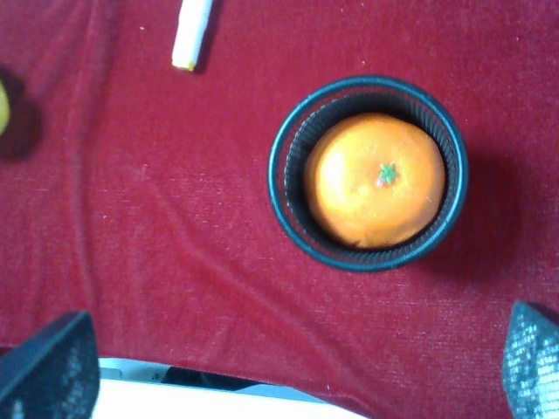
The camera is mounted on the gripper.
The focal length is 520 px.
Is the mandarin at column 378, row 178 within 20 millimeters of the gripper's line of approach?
no
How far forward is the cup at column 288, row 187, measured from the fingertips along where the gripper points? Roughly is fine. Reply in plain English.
The cup at column 288, row 187 is 149 millimeters ahead.
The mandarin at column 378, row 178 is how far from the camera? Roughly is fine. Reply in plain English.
About 260 millimeters from the camera.
